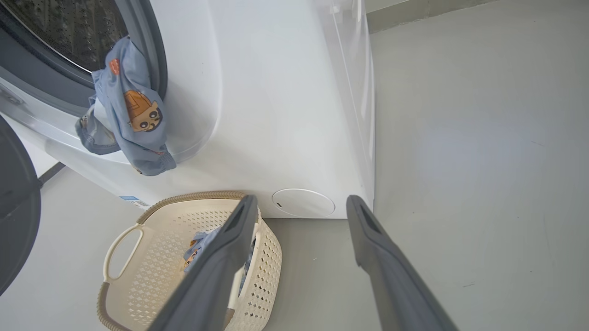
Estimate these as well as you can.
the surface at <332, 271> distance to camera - 38.1 cm
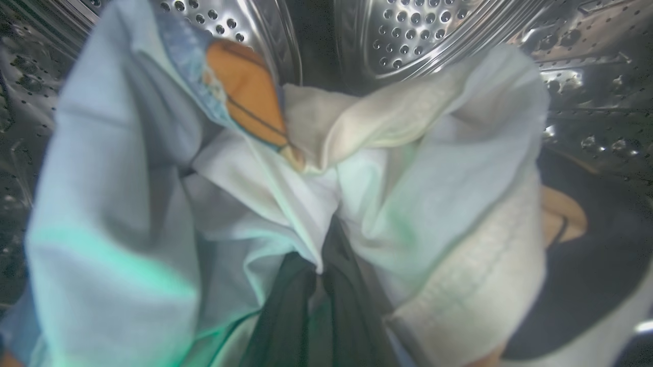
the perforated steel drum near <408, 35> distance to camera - 26.6 cm
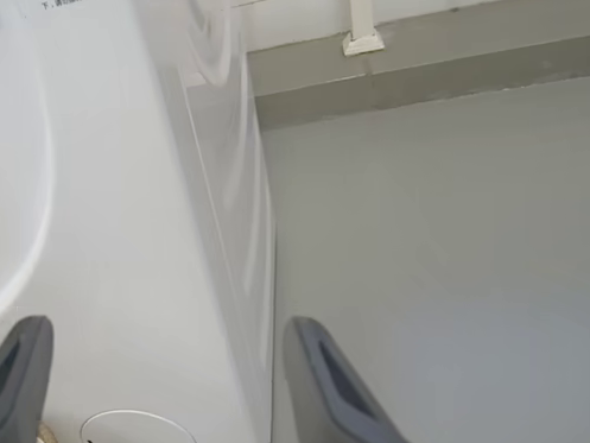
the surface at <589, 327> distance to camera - 66.1 cm
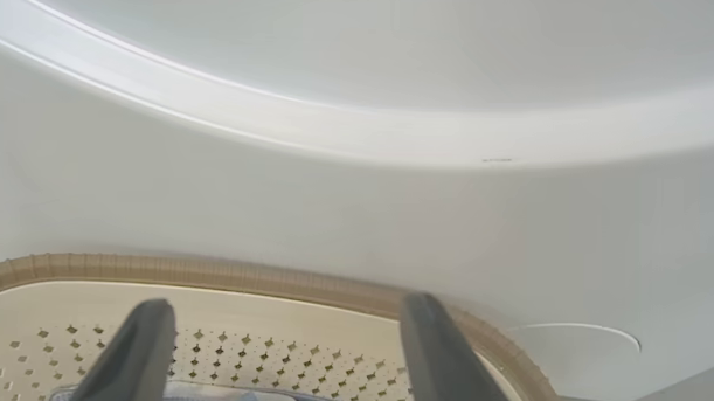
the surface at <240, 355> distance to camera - 30.8 cm
